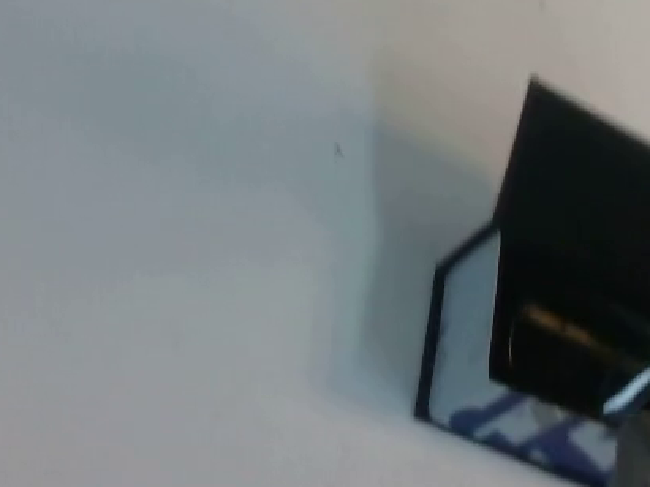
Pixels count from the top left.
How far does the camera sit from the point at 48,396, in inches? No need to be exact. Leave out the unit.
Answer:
11
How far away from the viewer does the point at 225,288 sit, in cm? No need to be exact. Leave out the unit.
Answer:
33
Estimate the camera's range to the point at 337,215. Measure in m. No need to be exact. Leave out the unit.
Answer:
0.37
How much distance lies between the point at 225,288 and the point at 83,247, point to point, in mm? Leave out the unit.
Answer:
49
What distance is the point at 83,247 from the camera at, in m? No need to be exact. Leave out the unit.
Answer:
0.31
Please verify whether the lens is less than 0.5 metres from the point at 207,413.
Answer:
yes
